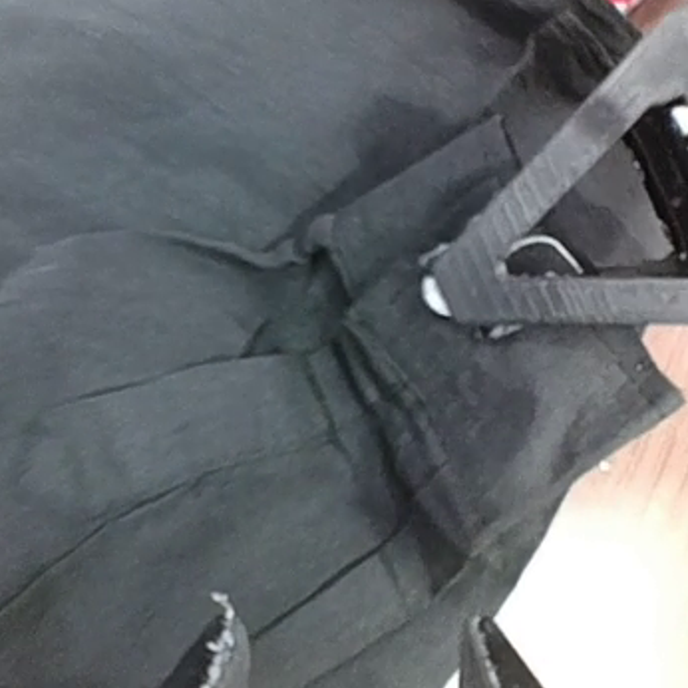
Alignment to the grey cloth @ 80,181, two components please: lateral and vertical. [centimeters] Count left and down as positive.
8.4, -4.1
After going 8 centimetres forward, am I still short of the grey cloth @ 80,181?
yes
